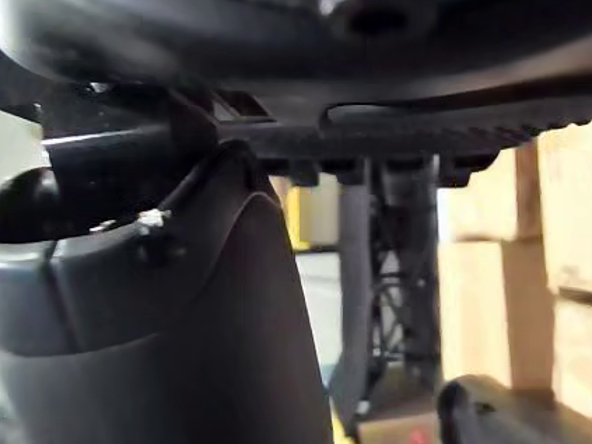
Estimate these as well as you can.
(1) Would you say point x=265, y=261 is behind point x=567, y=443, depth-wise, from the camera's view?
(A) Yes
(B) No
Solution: B
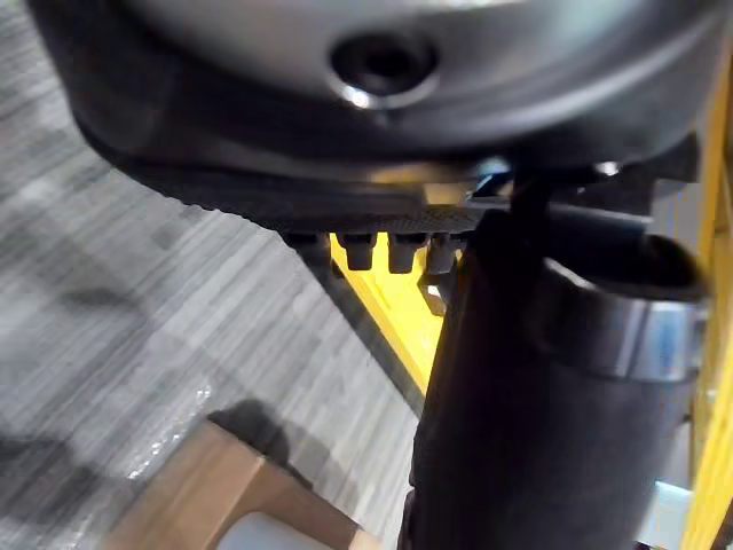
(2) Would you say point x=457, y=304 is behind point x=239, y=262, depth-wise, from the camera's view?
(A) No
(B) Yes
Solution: A
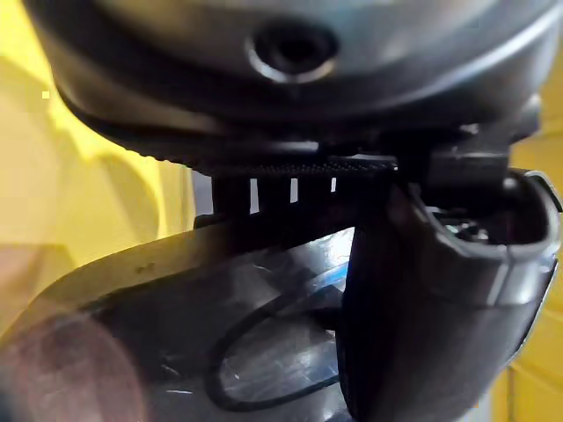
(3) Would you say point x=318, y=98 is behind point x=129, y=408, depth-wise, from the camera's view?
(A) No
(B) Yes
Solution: A
